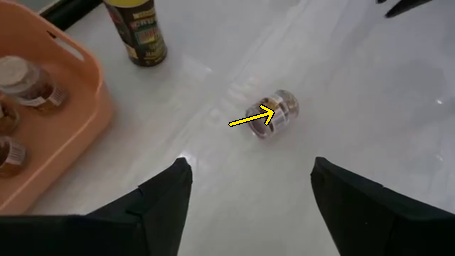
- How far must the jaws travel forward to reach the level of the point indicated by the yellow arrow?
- 146 mm
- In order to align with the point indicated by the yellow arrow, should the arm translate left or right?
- right
